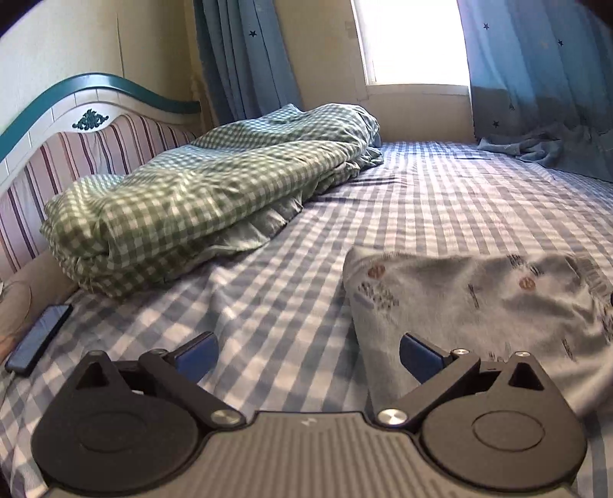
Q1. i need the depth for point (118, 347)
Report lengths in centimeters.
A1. About 26.1 centimeters

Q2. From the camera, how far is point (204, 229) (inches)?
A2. About 14.9 inches

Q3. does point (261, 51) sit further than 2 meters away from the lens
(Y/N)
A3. N

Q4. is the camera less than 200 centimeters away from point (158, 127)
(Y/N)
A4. Y

